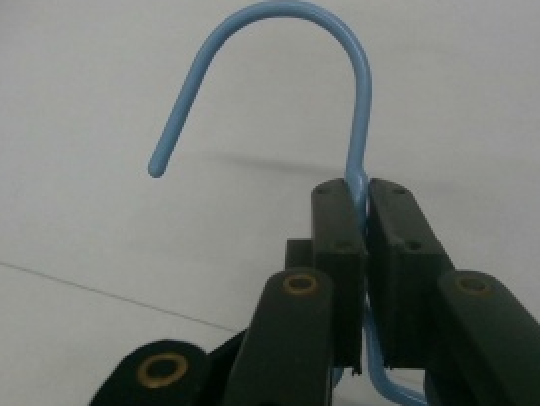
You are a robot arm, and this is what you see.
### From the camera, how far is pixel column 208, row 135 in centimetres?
18.9 centimetres.

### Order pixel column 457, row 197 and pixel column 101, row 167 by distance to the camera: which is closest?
Closer: pixel column 457, row 197

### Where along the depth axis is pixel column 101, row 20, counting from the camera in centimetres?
It's about 22.7 centimetres away.

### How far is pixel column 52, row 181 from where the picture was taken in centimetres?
Roughly 20.2 centimetres from the viewpoint.

